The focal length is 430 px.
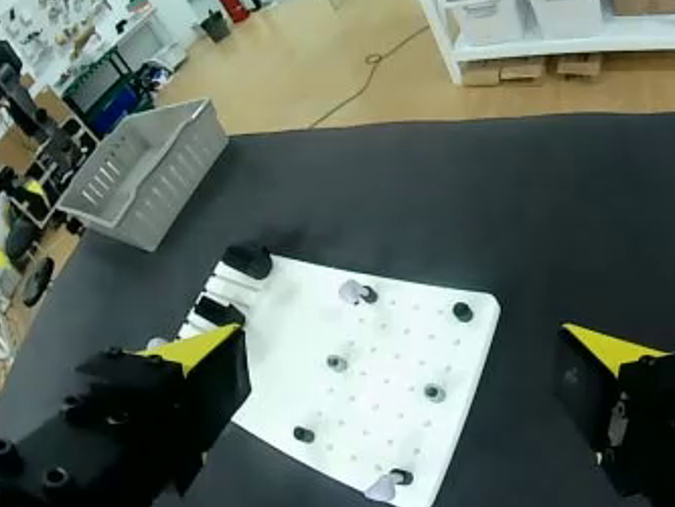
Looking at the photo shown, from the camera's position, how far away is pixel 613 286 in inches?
9.54

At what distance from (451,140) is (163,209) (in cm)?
39.7

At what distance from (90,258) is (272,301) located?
0.475 metres

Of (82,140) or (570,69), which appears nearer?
(570,69)

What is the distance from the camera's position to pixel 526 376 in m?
0.246

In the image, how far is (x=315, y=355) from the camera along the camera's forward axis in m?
0.334

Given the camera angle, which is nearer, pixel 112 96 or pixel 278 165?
pixel 278 165

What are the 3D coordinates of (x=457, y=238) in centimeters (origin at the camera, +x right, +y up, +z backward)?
(9.5, 1.1, -33.3)

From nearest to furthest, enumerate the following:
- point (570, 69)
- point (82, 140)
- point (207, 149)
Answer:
point (207, 149) → point (570, 69) → point (82, 140)

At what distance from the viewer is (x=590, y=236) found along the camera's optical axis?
27.0 cm

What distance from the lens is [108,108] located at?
3265 mm

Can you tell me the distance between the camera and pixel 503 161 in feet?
1.155

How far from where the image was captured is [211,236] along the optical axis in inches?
20.22

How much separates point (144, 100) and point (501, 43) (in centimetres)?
327.4

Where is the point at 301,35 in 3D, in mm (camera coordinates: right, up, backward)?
(-323, 1596, -2903)

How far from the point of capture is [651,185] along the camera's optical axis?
259 mm

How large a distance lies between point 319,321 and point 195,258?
0.224 meters

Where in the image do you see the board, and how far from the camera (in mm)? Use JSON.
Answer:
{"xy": [373, 418], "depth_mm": 281}

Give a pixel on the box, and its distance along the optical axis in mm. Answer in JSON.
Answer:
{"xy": [153, 165], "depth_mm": 534}
